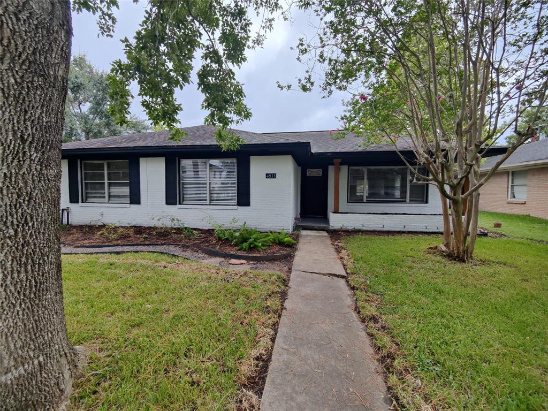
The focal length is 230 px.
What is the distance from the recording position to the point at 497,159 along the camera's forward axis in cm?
1648

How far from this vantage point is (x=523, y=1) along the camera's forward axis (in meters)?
3.44

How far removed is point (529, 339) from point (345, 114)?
16.5 feet

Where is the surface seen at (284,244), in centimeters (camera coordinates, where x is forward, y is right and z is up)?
(579, 27, -99)

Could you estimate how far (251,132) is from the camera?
27.9ft

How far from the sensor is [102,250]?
513cm

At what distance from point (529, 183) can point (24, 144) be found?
16.8 metres

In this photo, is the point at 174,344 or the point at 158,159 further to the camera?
the point at 158,159

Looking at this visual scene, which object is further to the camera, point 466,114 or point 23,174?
point 466,114

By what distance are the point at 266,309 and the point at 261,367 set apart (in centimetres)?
90

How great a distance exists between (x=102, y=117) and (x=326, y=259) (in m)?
21.1

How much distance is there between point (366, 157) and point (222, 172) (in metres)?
4.82

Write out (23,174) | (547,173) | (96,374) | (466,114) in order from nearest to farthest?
1. (23,174)
2. (96,374)
3. (466,114)
4. (547,173)

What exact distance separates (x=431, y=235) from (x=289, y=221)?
4549mm

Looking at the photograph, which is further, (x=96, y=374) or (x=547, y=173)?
(x=547, y=173)

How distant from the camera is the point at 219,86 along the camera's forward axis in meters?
3.38

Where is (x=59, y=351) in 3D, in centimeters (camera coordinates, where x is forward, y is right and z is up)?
(159, -151, -103)

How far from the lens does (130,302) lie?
281 centimetres

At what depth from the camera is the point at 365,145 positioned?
284 inches

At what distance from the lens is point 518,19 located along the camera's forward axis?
144 inches

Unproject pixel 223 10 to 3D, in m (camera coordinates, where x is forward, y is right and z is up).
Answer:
(3.14, -0.70, 2.70)

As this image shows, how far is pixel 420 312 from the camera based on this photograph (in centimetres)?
267

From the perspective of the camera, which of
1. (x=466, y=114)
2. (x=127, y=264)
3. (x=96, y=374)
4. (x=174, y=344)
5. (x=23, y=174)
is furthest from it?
(x=466, y=114)
